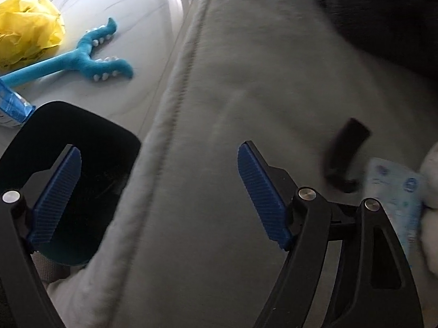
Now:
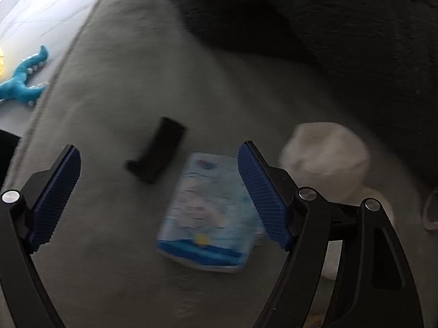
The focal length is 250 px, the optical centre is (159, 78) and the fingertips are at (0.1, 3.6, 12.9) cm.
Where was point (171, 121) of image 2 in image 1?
[358, 123]
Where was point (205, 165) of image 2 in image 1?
[382, 171]
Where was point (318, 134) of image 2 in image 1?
out of view
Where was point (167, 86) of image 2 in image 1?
[331, 82]
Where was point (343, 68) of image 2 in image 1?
out of view
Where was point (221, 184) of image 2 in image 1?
[392, 190]
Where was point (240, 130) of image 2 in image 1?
[393, 136]
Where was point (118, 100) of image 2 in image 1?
[289, 92]
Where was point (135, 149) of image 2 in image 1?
[317, 152]
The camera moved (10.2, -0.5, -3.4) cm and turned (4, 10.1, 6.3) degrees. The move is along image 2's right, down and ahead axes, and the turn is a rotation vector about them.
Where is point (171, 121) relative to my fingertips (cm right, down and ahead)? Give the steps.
In image 1: (358, 123)
Lens distortion: too large to triangulate
Estimated depth ≈ 17.7 cm
Right of the camera = (x - centre x) × depth / focal length = (171 - 159) × 17.7 / 250 = 0.8 cm
Down from the camera = (y - centre y) × depth / focal length = (121 - 78) × 17.7 / 250 = 3.0 cm
From the fingertips = (right, down, depth) - fingertips = (0.8, 3.0, 17.7) - (0.1, 3.6, 12.9) = (0.7, -0.6, 4.8) cm
Between the fingers? no
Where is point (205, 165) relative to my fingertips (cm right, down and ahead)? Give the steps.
In image 1: (382, 171)
Lens distortion: too large to triangulate
Estimated depth ≈ 16.0 cm
Right of the camera ≈ 3.1 cm
Down from the camera ≈ 5.9 cm
From the fingertips = (right, down, depth) - fingertips = (3.1, 5.9, 16.0) - (0.1, 3.6, 12.9) = (3.0, 2.3, 3.1) cm
Between the fingers? no
